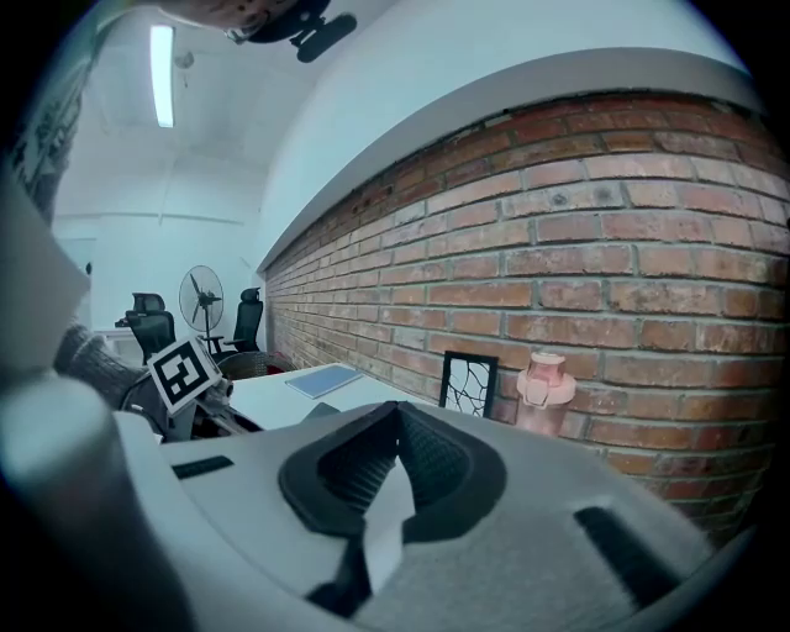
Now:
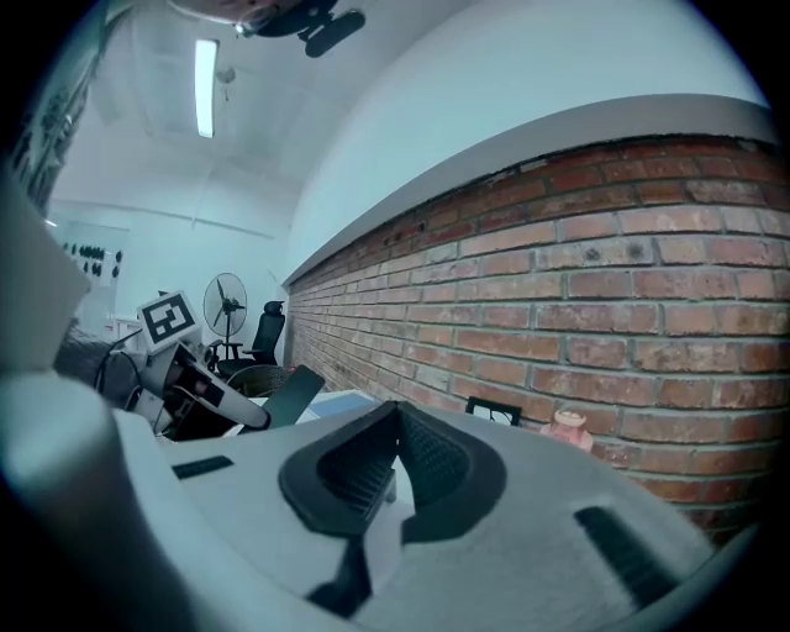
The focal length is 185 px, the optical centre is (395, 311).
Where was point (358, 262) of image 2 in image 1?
[329, 234]
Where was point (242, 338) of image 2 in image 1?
[222, 331]
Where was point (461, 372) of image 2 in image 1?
[436, 328]
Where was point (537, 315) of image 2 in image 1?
[507, 262]
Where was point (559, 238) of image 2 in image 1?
[525, 186]
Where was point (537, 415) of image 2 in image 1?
[515, 363]
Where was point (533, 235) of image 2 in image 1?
[499, 185]
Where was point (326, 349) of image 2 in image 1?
[306, 329]
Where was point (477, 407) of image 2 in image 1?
[453, 361]
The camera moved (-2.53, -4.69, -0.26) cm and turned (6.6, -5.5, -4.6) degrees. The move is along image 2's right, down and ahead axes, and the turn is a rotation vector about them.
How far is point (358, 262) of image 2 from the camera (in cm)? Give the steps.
In image 1: (329, 234)
Lens distortion: small
Without the rotation = (329, 234) rotated by (-6.6, 5.5, 4.6) degrees = (356, 256)
Shift in y = 256 - 262 = -6 px, too small to triangulate
Estimated depth: about 91.0 cm
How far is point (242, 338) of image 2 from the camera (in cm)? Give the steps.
In image 1: (222, 331)
Lens distortion: too large to triangulate
Estimated depth: about 216.7 cm
